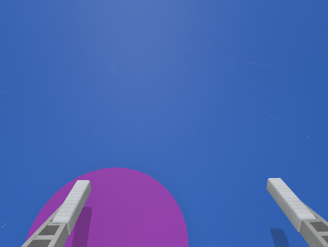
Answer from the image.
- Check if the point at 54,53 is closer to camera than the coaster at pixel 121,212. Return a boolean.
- False
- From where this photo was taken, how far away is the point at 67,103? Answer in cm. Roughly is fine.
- 19 centimetres.
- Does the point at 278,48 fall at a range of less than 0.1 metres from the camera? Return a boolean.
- False
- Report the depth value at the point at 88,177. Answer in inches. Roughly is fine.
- 6 inches.
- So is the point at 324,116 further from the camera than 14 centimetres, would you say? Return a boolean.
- True
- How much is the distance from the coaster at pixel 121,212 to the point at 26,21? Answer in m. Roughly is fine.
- 0.24 metres.
